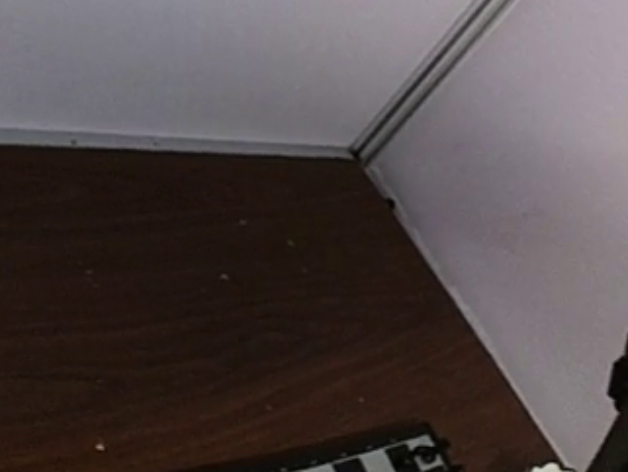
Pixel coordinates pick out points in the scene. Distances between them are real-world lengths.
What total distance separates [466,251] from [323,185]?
0.217m

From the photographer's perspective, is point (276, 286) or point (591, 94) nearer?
point (276, 286)

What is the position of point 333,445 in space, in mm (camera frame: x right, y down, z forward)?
(17, 180, 549)

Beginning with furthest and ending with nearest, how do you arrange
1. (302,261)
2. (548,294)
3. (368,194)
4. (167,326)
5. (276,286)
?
(368,194)
(548,294)
(302,261)
(276,286)
(167,326)

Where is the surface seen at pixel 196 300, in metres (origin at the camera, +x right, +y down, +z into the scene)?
(-0.103, 0.058, 0.575)

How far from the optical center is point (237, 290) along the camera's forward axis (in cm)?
61.4

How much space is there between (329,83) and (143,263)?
35.6 cm

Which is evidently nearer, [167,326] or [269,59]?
[167,326]

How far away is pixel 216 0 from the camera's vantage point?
59.4 centimetres

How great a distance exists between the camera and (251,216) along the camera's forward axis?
0.697 m

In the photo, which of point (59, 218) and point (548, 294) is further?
point (548, 294)

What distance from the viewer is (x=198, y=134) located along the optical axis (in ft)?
2.430

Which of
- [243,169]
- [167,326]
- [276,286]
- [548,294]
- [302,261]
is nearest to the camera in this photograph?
[167,326]

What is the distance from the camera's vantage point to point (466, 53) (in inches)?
33.77

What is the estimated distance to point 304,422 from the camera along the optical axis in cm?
55.7

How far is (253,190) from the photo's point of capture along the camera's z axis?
0.728 metres

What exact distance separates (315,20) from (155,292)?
34.3 centimetres

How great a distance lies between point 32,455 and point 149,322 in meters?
0.163

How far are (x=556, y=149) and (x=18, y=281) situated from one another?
0.630 m

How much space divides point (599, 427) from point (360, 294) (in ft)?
1.156

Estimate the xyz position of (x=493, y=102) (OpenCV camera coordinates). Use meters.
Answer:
(0.238, -0.173, 0.836)

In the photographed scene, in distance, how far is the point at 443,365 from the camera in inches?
28.43

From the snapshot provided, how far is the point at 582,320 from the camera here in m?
0.766
